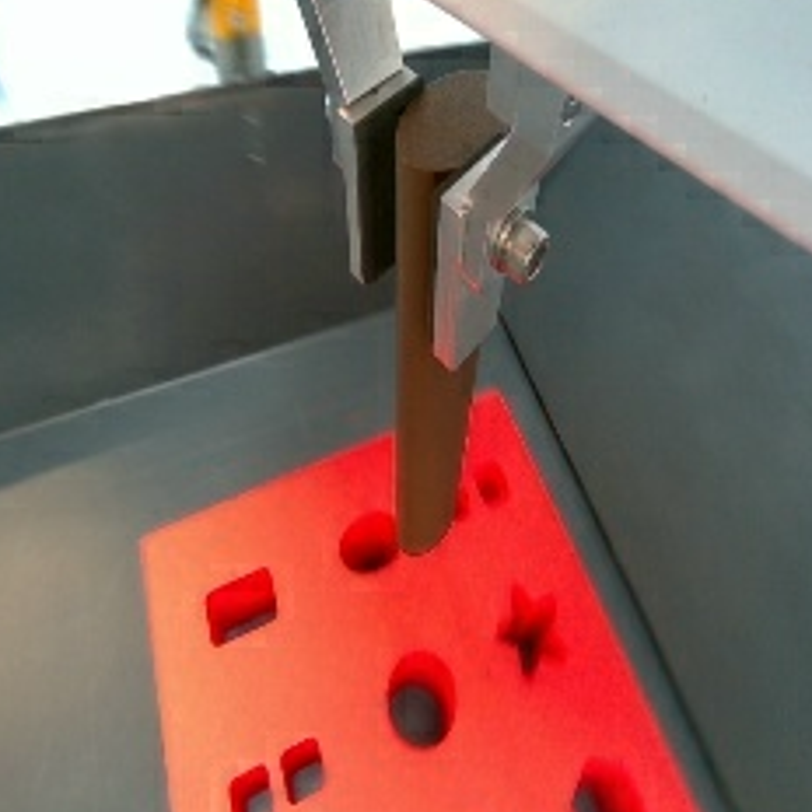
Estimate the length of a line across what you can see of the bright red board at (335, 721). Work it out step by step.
True size ≈ 23.2 cm
Endpoints: (168, 788), (603, 614)
Size in pixels = √((603 - 168)² + (788 - 614)²) = 469 px
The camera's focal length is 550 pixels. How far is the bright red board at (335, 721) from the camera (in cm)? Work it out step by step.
Distance = focal length × true size / size in pixels = 550 × 23.2 / 469 = 27.2 cm
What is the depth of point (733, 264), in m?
0.344
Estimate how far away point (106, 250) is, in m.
0.353
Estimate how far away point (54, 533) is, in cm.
35.5
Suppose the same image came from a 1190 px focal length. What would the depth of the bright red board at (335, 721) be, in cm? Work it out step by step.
Distance = focal length × true size / size in pixels = 1190 × 23.2 / 469 = 58.9 cm
